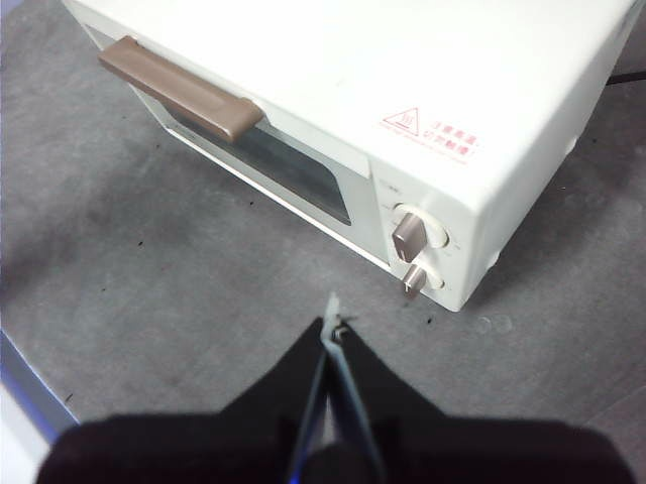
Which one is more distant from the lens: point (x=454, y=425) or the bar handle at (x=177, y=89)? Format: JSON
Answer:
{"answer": "bar handle at (x=177, y=89)"}
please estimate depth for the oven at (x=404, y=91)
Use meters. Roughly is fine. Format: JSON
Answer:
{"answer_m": 0.24}
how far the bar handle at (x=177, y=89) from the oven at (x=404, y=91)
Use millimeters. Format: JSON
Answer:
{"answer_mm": 142}
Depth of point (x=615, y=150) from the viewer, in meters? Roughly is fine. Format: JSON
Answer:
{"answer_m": 0.43}
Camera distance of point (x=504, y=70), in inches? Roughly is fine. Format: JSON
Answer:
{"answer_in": 9}
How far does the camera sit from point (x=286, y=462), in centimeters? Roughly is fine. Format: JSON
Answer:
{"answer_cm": 7}
